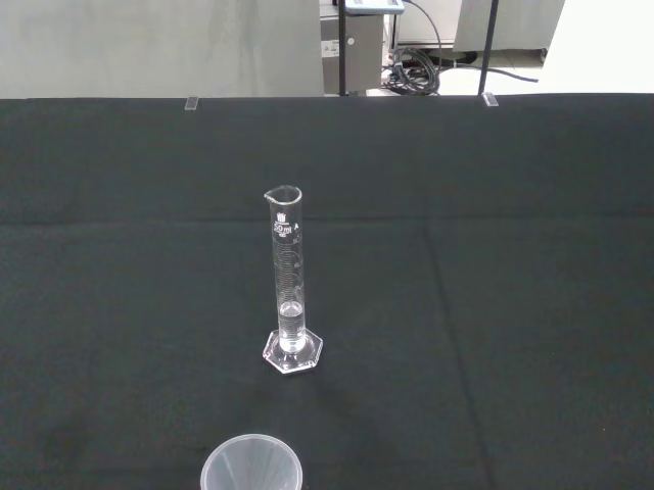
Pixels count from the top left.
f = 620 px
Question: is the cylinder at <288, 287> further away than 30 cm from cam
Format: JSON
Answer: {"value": true}

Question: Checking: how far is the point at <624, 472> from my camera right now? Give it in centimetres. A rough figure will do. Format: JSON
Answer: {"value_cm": 54}

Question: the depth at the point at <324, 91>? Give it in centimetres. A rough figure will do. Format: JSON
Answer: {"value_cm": 220}

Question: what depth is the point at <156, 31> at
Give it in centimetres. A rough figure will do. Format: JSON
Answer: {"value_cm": 181}

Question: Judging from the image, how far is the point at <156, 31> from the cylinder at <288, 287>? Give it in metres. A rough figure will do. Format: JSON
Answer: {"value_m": 1.48}

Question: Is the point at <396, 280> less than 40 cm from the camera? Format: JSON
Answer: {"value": false}

